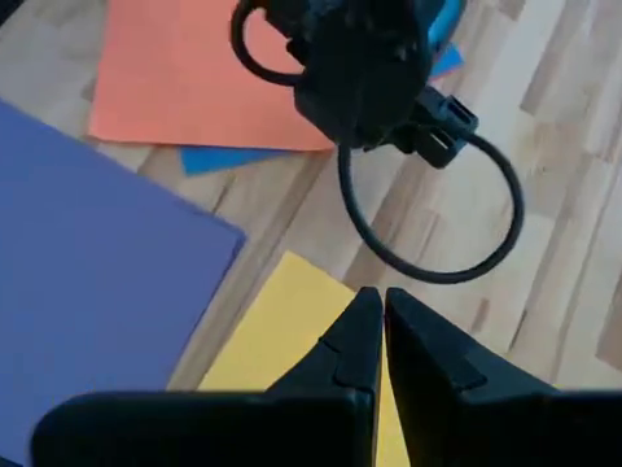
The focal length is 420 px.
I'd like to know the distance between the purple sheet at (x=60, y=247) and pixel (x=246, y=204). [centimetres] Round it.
16 cm.
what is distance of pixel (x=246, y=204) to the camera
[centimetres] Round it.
41 cm.
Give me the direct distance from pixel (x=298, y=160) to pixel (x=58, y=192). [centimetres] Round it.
22 cm.
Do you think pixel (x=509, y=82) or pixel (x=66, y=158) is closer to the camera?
Pixel (x=66, y=158).
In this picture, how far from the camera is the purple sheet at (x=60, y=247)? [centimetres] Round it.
38 cm.
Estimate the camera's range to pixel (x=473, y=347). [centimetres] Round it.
7 cm.
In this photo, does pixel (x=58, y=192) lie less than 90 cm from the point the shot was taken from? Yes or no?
Yes.
